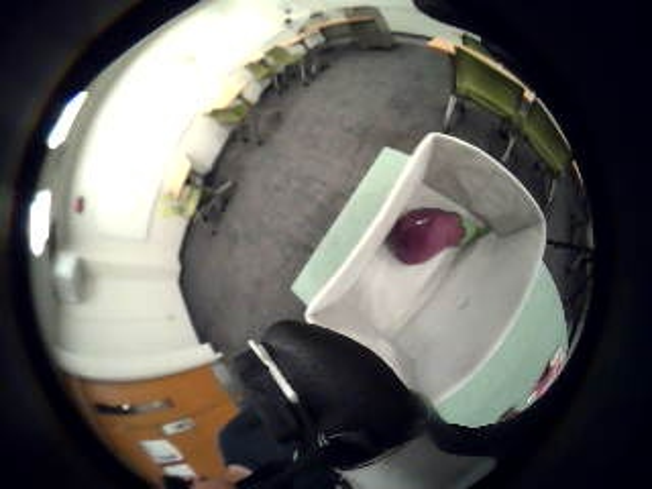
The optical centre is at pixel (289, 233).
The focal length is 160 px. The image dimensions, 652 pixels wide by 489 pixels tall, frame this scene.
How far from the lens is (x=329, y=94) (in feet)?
4.942
